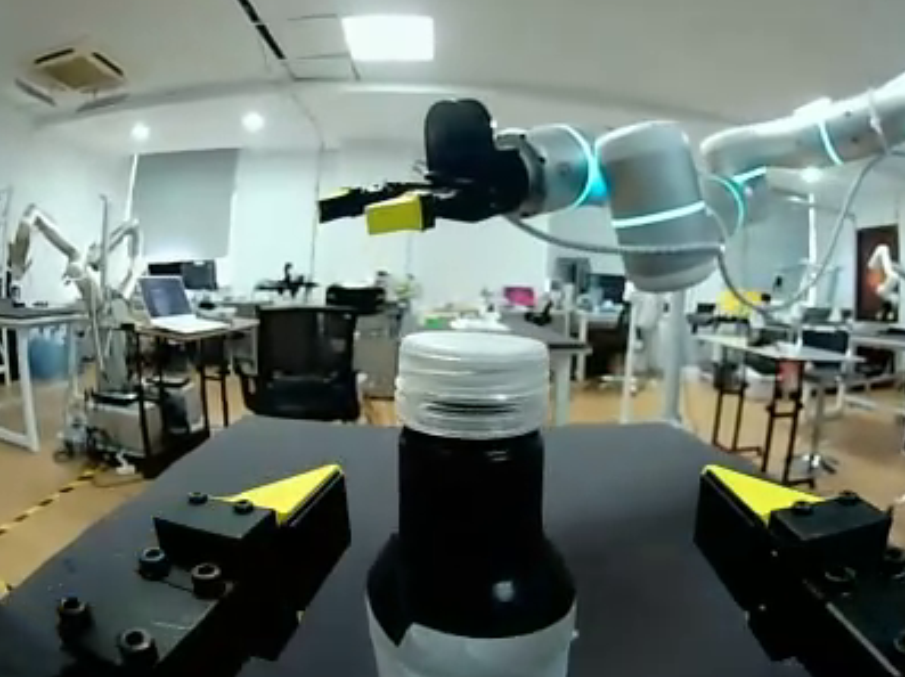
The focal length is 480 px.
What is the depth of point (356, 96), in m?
2.941
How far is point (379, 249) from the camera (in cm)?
382.8
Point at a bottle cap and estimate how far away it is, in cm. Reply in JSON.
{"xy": [468, 386], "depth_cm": 10.1}
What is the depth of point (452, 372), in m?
0.102
